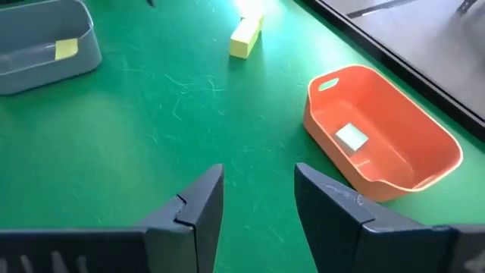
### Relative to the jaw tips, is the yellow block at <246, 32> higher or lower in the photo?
Higher.

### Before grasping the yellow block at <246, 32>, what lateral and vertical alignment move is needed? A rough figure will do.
Left 0 cm, up 7 cm.

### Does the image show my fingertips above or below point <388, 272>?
Above.

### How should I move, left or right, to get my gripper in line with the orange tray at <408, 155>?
Right.

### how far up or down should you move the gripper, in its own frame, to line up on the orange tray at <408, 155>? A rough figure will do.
Down 7 cm.

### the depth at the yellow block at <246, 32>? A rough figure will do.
38 cm.

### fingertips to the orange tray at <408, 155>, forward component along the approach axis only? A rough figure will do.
17 cm.

